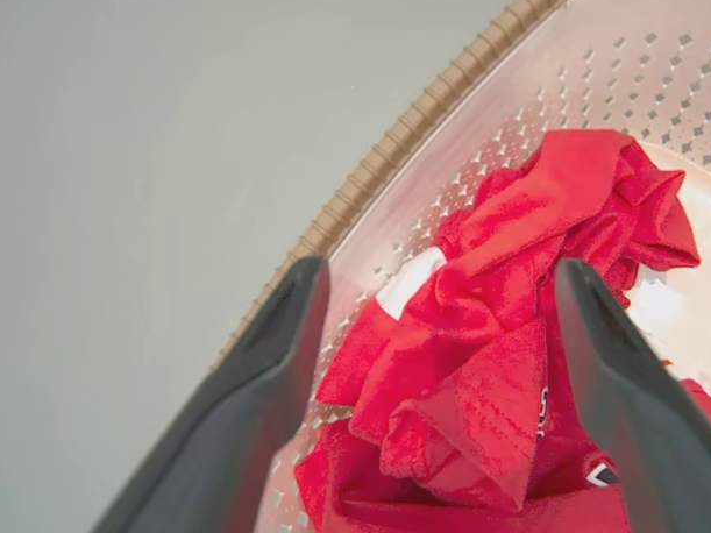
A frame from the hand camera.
**Question:** i need the depth for the bunched clothing at 496,368
A rough figure will do.
**Answer:** The camera is separated from the bunched clothing at 496,368 by 8 inches.

**Question:** i need the depth for point 589,214
A rough figure will do.
**Answer:** The camera is separated from point 589,214 by 8 inches.

**Question:** i need the depth for point 666,99
A rough figure will do.
**Answer:** The camera is separated from point 666,99 by 10 inches.

**Question:** i need the depth for point 376,69
A rough figure will do.
**Answer:** The camera is separated from point 376,69 by 14 inches.

**Question:** i need the depth for point 402,403
A rough figure will do.
**Answer:** The camera is separated from point 402,403 by 8 inches.

